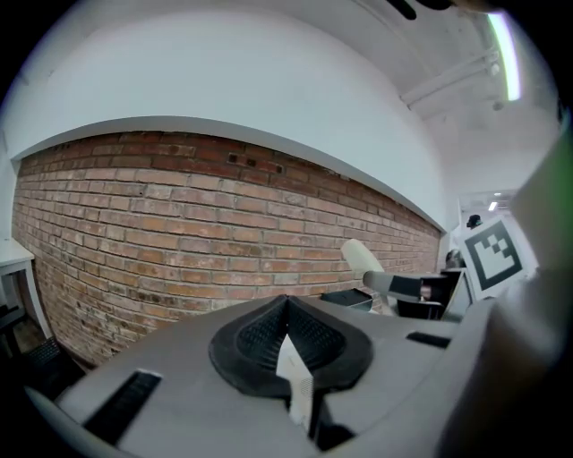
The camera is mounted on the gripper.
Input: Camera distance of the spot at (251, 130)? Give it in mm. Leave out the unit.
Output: 382
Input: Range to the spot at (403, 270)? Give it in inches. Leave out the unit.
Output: 38.8
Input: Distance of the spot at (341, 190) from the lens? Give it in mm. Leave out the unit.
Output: 682
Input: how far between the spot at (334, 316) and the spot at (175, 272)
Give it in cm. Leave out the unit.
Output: 57.6
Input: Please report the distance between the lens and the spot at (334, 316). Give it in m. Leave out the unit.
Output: 0.071
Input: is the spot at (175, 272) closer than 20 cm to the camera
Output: No.
